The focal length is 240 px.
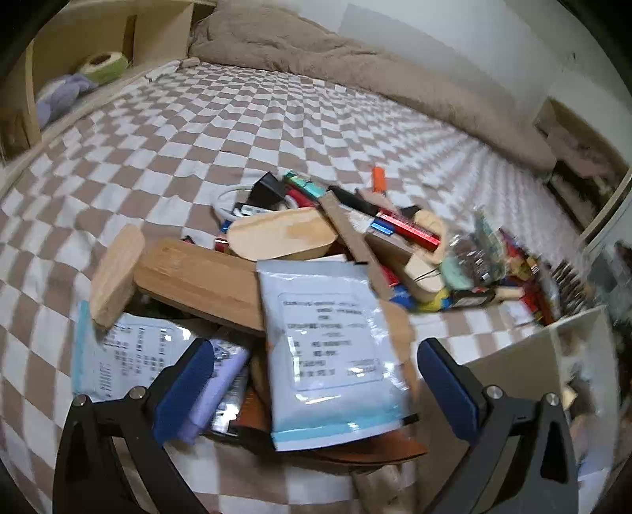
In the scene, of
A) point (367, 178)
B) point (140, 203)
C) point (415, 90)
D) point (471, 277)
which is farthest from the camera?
point (415, 90)

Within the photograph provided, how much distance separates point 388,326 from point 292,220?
10.1 cm

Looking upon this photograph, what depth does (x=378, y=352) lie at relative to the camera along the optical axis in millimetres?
112

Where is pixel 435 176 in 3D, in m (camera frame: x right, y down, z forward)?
(0.235, -0.183, 0.403)

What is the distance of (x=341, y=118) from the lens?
0.455 meters

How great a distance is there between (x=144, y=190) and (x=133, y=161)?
0.228 feet

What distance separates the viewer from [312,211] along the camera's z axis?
191mm

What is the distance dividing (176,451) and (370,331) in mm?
128

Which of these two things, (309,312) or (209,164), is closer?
(309,312)

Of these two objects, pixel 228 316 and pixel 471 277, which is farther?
pixel 471 277

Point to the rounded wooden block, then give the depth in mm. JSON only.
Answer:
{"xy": [115, 273], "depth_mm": 109}

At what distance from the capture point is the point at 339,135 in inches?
15.65

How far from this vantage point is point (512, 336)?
218mm

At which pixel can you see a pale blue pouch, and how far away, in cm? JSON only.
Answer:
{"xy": [332, 356], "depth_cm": 10.3}

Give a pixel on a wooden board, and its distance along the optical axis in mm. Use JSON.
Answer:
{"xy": [198, 277], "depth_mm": 125}

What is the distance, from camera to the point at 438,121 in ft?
2.542

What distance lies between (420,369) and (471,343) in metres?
0.150

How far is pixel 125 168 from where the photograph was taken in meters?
0.199

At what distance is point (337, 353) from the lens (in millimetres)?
105

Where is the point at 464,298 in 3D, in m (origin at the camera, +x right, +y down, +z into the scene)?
(0.153, 0.028, 0.212)
